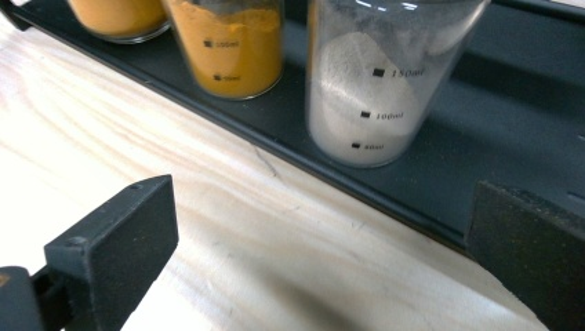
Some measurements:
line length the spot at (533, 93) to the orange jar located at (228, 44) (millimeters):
172
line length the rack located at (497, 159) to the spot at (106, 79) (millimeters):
243
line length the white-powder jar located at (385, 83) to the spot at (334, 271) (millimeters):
86
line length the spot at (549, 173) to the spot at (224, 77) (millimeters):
171
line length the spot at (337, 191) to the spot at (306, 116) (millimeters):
42
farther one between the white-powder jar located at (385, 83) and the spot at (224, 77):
spot at (224, 77)
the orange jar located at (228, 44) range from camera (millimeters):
144
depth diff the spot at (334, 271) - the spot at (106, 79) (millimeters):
-65
